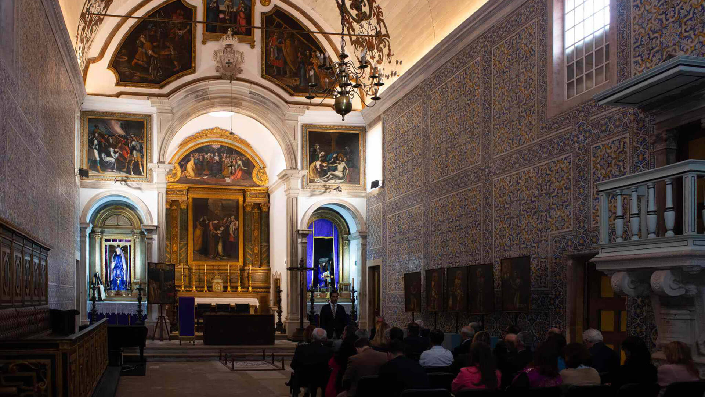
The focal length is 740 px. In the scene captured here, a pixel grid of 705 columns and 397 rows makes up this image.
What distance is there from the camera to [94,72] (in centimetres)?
2175

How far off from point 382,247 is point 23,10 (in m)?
12.4

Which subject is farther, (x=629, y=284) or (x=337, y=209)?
(x=337, y=209)

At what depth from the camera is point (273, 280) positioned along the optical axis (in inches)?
1103

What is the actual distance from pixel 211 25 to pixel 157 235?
659cm

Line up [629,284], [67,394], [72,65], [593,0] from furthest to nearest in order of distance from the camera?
[72,65] → [593,0] → [629,284] → [67,394]

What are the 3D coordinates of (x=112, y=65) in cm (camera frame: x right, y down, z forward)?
(-708, -390, 2189)

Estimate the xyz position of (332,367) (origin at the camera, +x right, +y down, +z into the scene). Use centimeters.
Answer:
(-24, 207, 909)

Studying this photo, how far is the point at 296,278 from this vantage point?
918 inches

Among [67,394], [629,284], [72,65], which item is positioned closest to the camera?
[67,394]

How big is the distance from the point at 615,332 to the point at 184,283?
19.3 m

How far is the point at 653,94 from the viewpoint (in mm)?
9492

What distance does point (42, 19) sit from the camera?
44.9ft

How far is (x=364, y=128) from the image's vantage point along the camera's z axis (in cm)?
2366

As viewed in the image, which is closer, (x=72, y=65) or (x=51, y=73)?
(x=51, y=73)

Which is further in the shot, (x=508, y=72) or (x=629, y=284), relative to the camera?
(x=508, y=72)

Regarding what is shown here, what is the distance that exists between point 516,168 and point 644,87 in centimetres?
496

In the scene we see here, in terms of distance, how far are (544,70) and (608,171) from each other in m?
2.70

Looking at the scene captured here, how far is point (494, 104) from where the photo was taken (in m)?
14.9

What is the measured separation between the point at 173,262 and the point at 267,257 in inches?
141

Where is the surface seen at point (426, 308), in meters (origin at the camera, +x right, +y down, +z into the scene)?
(1.76, 2.62, 17.75)

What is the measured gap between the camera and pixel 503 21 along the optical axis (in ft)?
48.3

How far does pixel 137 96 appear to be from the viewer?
22203 mm
